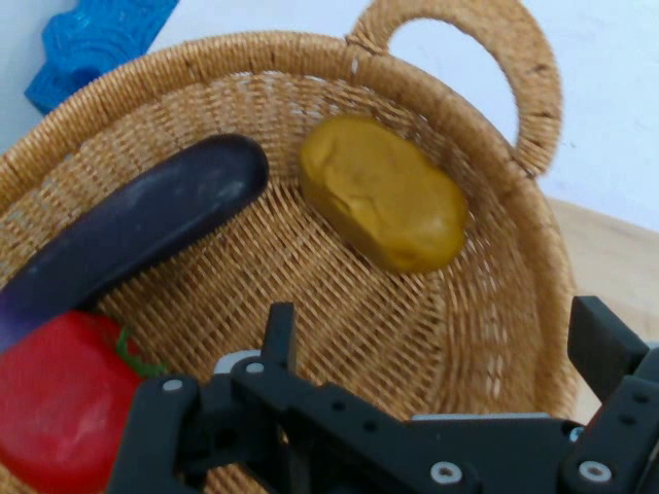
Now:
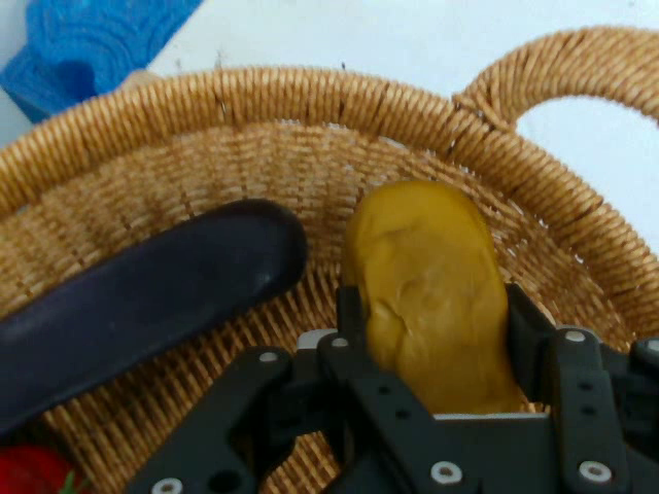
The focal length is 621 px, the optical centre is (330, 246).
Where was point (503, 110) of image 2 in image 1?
[376, 40]
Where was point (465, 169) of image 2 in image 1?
[366, 88]
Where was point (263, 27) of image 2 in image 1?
[224, 17]
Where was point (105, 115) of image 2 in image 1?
[114, 83]
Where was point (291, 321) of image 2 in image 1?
[266, 221]
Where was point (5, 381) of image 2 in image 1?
[72, 269]
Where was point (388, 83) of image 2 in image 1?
[300, 34]
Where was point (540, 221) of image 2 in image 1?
[420, 115]
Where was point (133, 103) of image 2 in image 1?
[131, 72]
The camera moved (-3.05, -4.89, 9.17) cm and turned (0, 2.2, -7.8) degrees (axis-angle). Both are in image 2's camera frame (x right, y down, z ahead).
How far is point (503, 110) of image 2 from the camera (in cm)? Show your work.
Same point in image 1: (376, 40)
Lens distortion: small
Without the rotation = (376, 40) rotated by (0, -2.2, 7.8) degrees = (380, 47)
Parallax in x = 380 - 503 = -123 px
Pixels from centre = 380 - 330 = 50 px
Depth = (focal length * move right - pixels from centre * move ahead) / parallax = (621 * (-3.05) - 50 * 9.17) / (-123) = (-1894.05 - 458.5) / (-123) = -2352.55 / (-123) = 19.1 cm
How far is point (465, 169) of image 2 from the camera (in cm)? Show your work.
Same point in image 1: (366, 88)
Lens distortion: small
Without the rotation = (366, 88) rotated by (0, -2.2, 7.8) degrees = (363, 93)
Parallax in x = 363 - 465 = -102 px
Pixels from centre = 363 - 330 = 33 px
Depth = (focal length * move right - pixels from centre * move ahead) / parallax = (621 * (-3.05) - 33 * 9.17) / (-102) = (-1894.05 - 302.61) / (-102) = -2196.66 / (-102) = 21.5 cm
